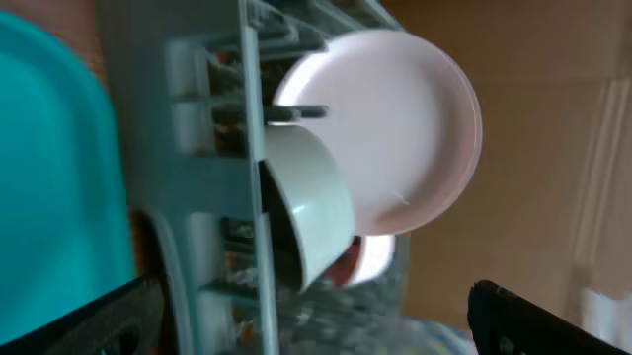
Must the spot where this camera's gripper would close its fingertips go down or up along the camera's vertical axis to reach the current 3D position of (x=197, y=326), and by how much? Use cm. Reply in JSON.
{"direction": "down", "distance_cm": 6.5}

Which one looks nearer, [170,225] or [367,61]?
[170,225]

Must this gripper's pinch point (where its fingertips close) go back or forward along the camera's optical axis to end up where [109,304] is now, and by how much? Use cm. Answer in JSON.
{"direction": "back", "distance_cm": 2.3}

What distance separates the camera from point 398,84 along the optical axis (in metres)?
0.291

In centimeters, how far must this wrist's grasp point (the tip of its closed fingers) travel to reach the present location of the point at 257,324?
12.0

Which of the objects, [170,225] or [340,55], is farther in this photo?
[340,55]

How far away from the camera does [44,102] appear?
162 millimetres

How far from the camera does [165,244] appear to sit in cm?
20.4

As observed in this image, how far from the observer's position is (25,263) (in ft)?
0.525

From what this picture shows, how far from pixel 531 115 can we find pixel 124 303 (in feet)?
2.525

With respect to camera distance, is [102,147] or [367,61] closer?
[102,147]

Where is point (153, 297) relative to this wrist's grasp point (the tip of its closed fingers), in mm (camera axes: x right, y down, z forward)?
(-45, 0, -5)

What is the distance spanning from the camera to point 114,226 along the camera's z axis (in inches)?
7.56

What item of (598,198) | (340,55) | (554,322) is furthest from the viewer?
(598,198)

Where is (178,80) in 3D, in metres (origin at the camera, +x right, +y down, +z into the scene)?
(-0.076, -0.054, 0.175)

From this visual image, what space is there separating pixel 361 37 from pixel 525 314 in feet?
0.808

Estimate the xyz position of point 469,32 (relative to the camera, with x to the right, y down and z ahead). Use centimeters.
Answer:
(32.1, -30.9, 66.9)

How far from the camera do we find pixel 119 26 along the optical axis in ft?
0.594

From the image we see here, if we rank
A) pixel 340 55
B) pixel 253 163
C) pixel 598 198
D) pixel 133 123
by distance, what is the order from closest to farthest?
pixel 253 163
pixel 133 123
pixel 340 55
pixel 598 198

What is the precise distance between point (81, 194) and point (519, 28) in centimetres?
76.2

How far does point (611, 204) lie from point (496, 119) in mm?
271

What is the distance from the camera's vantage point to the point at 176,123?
18.3 cm

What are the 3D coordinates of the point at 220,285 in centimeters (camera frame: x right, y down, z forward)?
(-6.1, 6.8, 20.3)

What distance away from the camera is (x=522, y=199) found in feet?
2.259

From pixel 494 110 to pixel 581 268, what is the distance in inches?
14.90

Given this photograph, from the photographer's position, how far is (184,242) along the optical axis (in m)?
0.200

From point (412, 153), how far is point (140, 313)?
0.884ft
